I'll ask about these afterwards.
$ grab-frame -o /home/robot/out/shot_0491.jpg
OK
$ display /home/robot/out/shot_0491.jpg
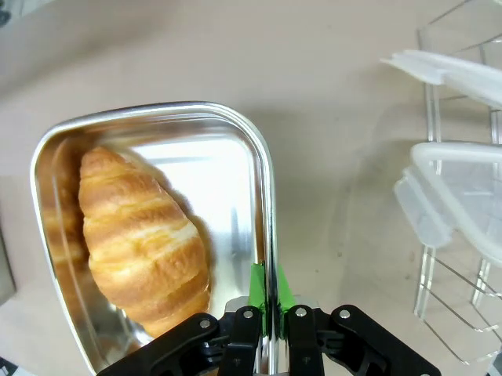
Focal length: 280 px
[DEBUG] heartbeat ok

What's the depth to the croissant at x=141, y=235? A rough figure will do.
133 millimeters
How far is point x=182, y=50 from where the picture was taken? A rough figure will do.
232 millimeters
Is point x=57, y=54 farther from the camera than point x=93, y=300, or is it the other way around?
point x=57, y=54
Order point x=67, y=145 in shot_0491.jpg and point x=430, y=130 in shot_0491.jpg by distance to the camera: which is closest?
point x=67, y=145 in shot_0491.jpg
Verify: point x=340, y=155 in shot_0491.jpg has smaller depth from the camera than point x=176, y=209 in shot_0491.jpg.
no
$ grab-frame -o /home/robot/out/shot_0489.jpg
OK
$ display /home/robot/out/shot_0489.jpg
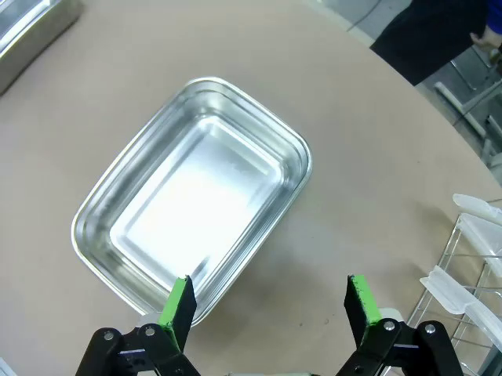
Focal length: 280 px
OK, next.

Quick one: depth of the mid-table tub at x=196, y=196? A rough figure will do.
258 millimeters
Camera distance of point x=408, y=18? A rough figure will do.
663 millimeters
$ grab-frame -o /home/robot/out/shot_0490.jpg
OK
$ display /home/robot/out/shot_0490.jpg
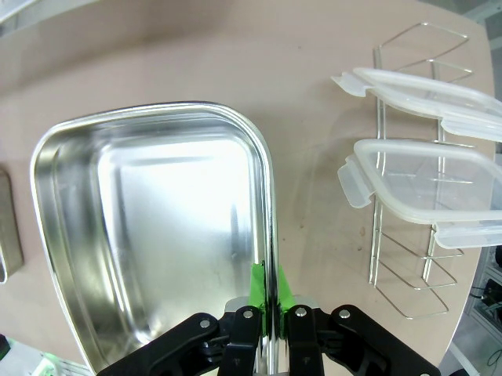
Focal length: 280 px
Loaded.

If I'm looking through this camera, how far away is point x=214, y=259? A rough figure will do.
307 millimeters
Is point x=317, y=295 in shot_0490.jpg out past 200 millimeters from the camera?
yes
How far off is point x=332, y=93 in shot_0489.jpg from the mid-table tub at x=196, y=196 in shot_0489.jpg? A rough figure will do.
185 millimeters
